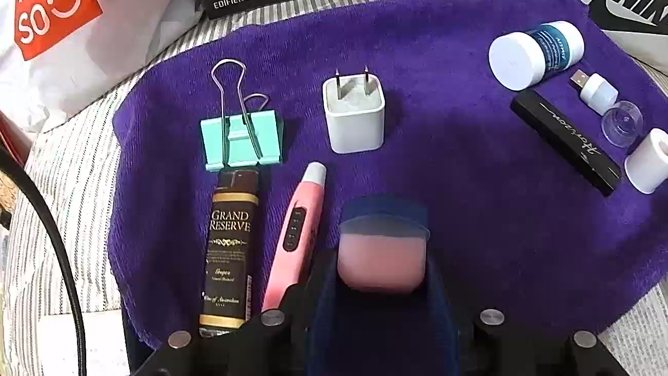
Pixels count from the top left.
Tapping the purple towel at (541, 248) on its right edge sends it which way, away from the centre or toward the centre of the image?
toward the centre
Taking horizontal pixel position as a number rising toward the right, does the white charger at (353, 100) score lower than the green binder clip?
no
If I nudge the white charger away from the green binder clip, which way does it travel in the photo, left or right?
right
